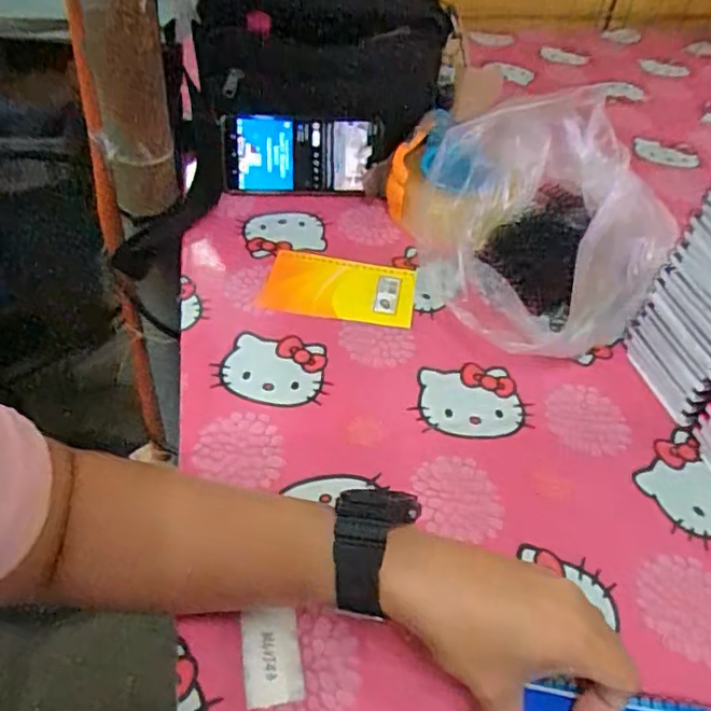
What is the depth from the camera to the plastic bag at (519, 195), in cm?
58.7
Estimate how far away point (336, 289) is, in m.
0.576
